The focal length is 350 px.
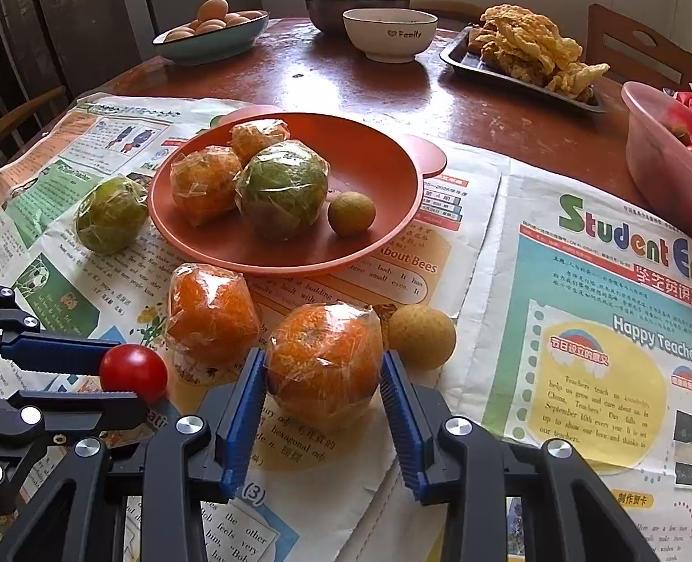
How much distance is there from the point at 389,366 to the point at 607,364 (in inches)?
4.68

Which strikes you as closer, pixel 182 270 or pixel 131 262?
pixel 182 270

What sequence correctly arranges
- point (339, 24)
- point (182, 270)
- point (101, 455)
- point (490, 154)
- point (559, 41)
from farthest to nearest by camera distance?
point (339, 24), point (559, 41), point (490, 154), point (182, 270), point (101, 455)

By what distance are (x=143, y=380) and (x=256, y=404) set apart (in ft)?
0.186

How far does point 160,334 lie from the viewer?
151mm

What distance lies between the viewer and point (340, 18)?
15.65 inches

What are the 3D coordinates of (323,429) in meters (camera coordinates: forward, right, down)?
(0.116, -0.007, 0.052)

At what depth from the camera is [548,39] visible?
282 mm

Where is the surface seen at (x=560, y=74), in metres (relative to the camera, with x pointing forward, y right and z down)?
(0.290, 0.248, -0.229)

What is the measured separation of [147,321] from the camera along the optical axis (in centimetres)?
15.5

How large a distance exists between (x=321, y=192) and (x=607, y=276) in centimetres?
17.1

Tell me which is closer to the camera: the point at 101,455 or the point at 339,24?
the point at 101,455

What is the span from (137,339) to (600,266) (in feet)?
0.841

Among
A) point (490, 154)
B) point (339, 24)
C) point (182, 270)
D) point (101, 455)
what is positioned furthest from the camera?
point (339, 24)

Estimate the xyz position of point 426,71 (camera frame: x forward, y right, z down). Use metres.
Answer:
(0.345, 0.097, -0.240)

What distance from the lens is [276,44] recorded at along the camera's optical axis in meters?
0.436

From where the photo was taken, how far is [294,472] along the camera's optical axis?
11.5cm

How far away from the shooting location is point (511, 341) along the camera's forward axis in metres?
0.145

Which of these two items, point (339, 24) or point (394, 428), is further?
point (339, 24)

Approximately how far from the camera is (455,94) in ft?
0.992

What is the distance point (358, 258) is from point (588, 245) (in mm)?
149

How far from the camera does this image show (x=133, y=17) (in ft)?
1.831

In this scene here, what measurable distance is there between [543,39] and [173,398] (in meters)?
0.472
